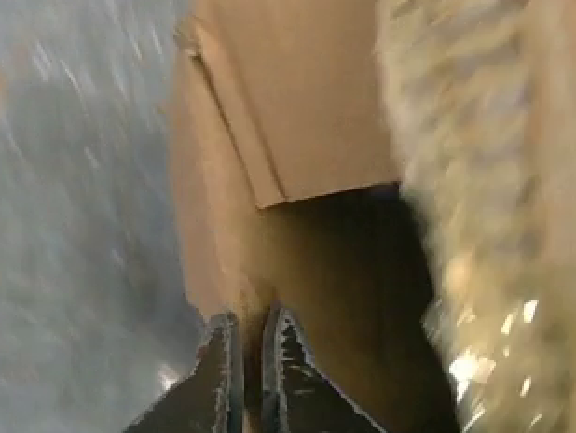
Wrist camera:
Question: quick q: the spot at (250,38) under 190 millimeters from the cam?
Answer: Yep

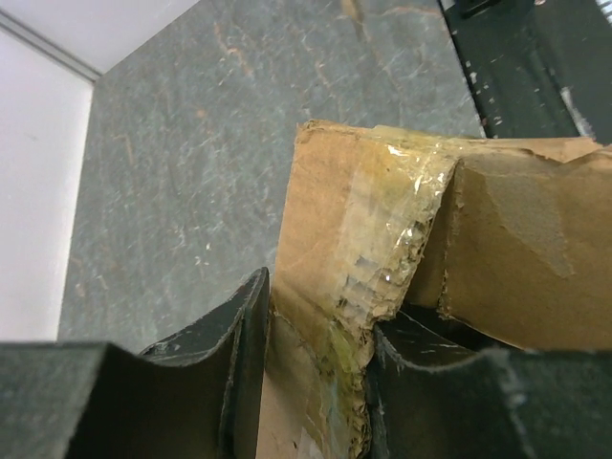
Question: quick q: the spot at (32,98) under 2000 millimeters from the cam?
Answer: Yep

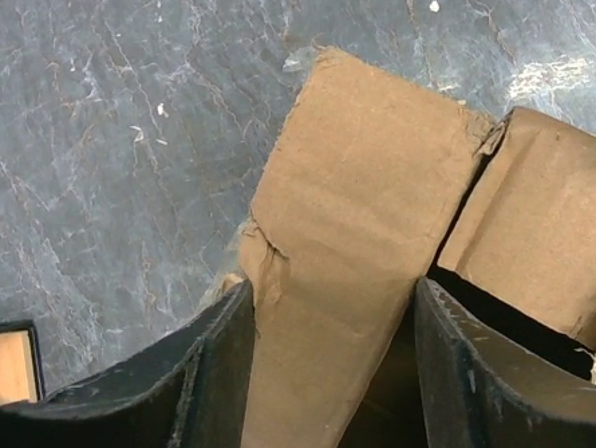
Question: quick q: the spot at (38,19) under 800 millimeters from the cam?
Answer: Yep

